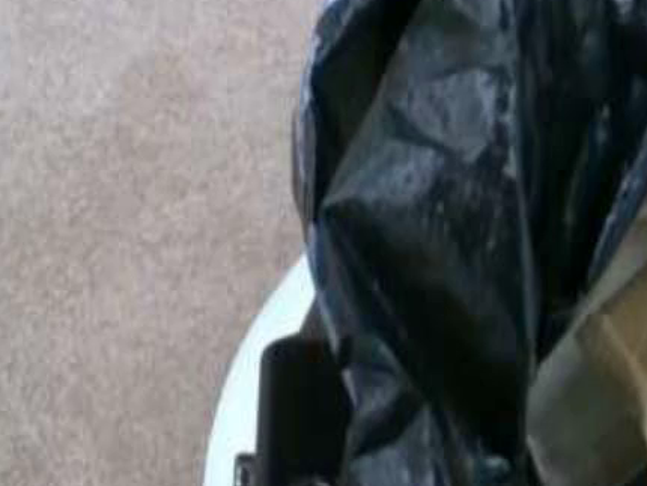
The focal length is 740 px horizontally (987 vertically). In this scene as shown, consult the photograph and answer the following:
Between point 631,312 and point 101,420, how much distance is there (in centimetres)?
41.5

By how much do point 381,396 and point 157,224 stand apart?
1.687 feet

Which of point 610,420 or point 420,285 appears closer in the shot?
point 420,285

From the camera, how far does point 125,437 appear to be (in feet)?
1.60

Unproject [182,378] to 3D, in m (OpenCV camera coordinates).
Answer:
(-0.101, 0.073, 0.521)

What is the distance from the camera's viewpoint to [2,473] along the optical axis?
0.45 metres

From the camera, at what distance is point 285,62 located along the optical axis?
717 mm

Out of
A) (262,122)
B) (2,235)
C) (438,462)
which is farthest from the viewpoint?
(262,122)

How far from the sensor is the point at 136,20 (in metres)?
0.71

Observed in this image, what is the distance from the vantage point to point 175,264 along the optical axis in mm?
572

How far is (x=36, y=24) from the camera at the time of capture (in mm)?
678

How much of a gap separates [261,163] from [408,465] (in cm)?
56.8

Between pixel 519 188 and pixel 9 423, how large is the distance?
454 millimetres

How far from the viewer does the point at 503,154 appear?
95 millimetres

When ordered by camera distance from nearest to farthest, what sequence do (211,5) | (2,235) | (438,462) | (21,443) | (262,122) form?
(438,462)
(21,443)
(2,235)
(262,122)
(211,5)

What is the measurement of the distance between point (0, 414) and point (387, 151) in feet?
1.47

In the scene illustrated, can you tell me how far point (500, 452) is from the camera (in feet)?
0.31

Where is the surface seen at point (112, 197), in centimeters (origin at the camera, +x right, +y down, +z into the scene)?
(-17.1, -2.7, 59.3)

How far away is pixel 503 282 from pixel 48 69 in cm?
62.9

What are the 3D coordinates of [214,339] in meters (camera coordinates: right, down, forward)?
(-0.081, 0.054, 0.543)

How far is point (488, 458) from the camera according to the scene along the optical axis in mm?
95

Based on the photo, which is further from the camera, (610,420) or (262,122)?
(262,122)
